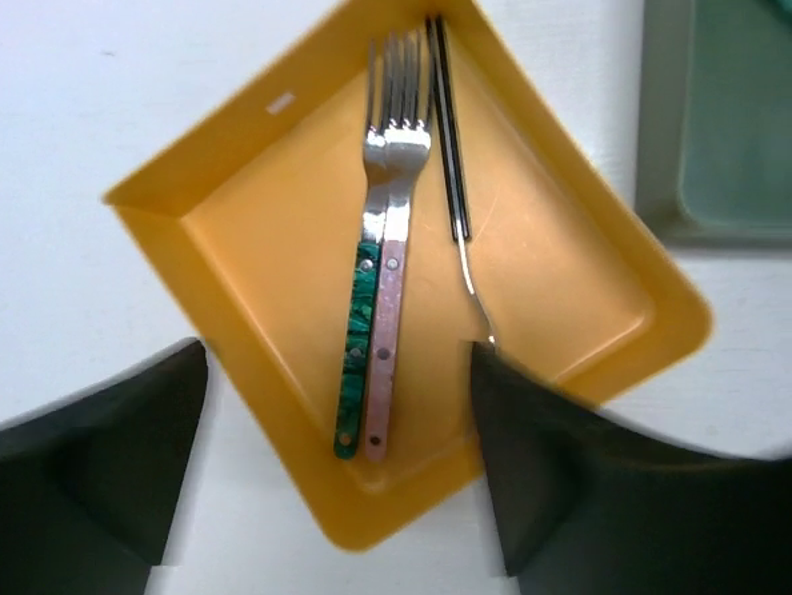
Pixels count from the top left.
Left or right: which way must the jaws travel to line up with the yellow tray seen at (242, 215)? Answer: left
How far does the teal handle seen at (352, 394) sit to either side of the jaws, in mm? Answer: 4 to the right
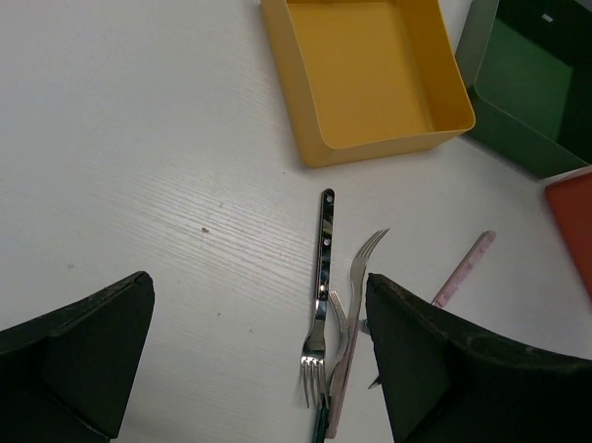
Left or right: which way must the jaws travel to line up with the yellow tray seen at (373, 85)? Answer: right
How far does the fork seen at (358, 268) sit to either side of the jaws, in mm? Answer: 95 to the right
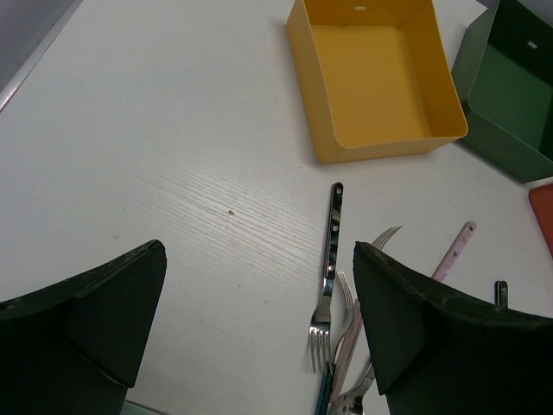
Left or right: which way must the jaws travel to line up with the yellow tray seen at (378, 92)? Answer: right
